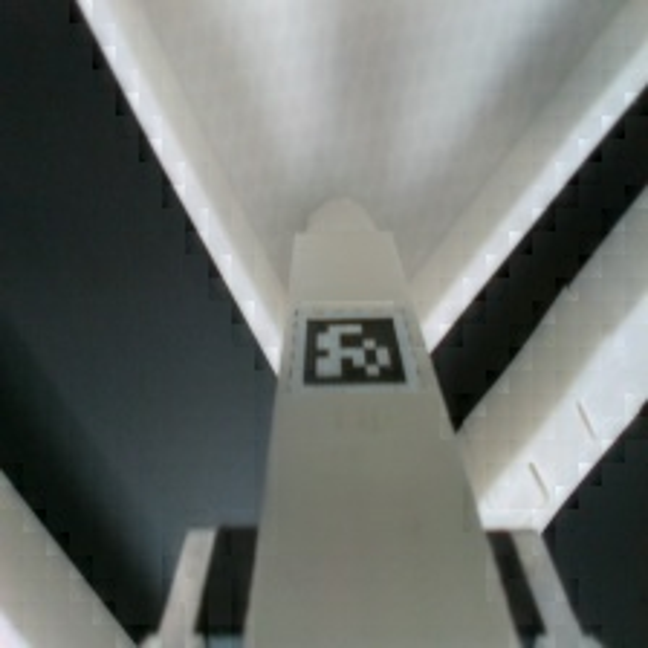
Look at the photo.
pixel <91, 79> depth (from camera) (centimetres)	17
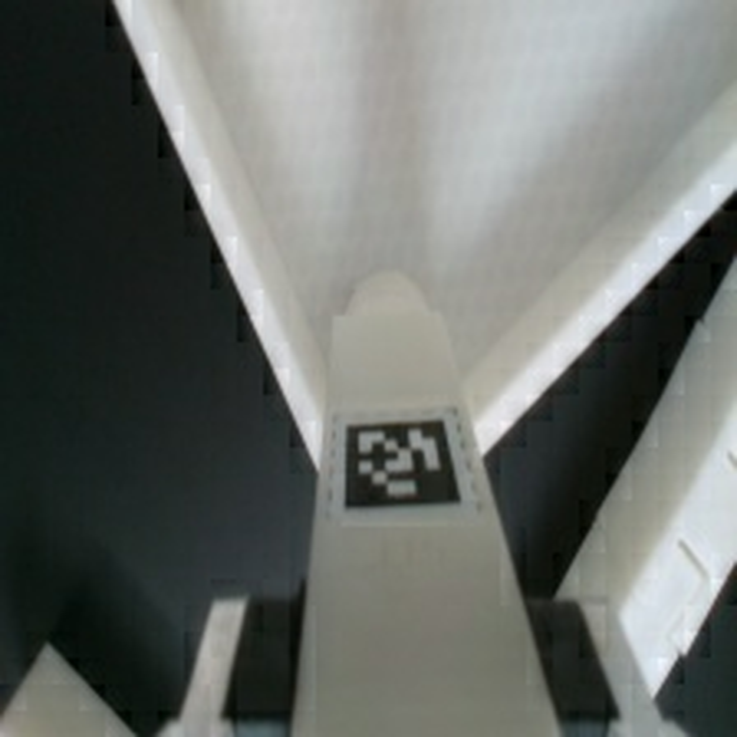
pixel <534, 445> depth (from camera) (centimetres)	19
